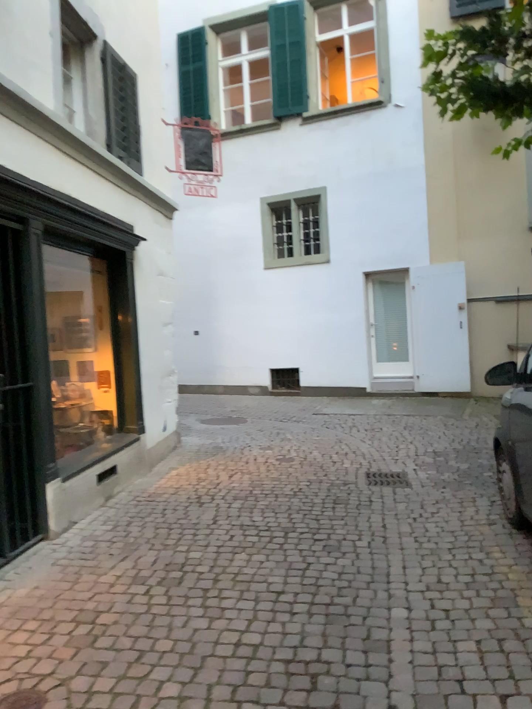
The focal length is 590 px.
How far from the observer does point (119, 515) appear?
4.39 metres

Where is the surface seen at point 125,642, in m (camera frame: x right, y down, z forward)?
(-0.63, 1.33, 2.63)

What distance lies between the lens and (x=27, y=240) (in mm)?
4043

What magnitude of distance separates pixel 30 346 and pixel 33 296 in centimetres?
35

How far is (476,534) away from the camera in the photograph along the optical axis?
3.75 meters

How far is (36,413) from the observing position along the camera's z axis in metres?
4.11

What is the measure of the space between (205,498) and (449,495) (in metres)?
1.93

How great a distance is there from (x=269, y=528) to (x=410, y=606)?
137 centimetres

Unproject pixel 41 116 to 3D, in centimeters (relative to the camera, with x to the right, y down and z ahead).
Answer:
(-162, -167, 426)

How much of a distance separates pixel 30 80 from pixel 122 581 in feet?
11.2

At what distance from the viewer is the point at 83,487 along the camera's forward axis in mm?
4504

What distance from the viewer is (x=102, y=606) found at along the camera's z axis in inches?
117

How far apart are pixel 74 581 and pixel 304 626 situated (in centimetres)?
136

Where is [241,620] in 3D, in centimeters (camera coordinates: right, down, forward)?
(-11, 130, 279)

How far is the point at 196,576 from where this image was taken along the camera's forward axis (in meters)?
3.31

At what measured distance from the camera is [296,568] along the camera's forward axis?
3.39 m

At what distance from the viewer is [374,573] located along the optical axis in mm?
3289
